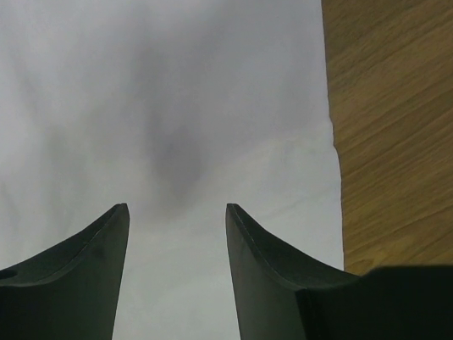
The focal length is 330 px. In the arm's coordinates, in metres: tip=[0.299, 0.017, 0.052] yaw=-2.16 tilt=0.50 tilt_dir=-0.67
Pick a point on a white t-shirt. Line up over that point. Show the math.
White t-shirt: at (82, 88)
Going straight down, the gripper lands at: (175, 177)
Offset right in the picture ~ -0.044 m
Offset up in the picture ~ 0.050 m
Picture right, in the arm's axes = (cos(yaw), sin(yaw)) = (cos(-2.16), sin(-2.16)) = (-0.556, -0.831)
Picture up, in the arm's axes = (-sin(yaw), cos(yaw)) = (0.831, -0.556)
Move = offset right * picture right + offset up * picture up = -0.044 * (-0.556, -0.831) + 0.050 * (0.831, -0.556) = (0.066, 0.009) m
Goal = tip + move = (0.299, 0.017) + (0.066, 0.009) = (0.365, 0.026) m
Length of the move = sqrt(0.066**2 + 0.009**2) = 0.067 m
Lined up already (within 0.02 m)? 0.067 >= 0.02, so no
